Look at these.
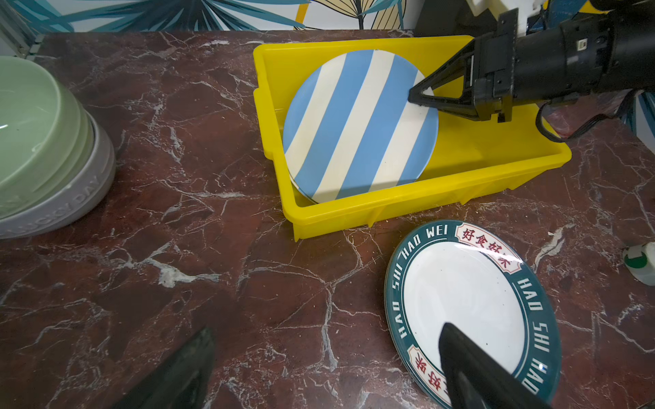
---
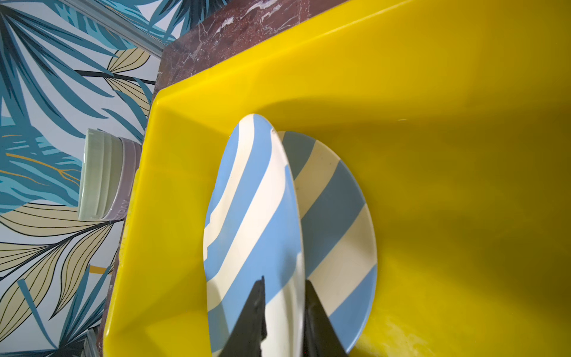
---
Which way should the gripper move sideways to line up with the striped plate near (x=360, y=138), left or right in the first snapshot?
Right
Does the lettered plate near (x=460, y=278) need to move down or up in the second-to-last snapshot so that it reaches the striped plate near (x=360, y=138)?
Up
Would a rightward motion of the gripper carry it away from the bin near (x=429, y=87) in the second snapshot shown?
No
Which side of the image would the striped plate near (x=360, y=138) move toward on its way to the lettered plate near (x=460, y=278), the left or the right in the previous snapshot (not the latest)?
Right
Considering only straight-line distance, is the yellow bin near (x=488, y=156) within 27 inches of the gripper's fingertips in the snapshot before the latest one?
Yes
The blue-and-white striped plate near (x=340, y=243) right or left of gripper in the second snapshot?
Right
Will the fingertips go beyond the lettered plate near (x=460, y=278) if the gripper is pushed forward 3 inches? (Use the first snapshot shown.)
No
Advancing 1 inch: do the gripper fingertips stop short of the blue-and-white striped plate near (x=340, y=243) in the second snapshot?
Yes
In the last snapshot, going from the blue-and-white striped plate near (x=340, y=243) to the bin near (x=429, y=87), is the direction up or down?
Up
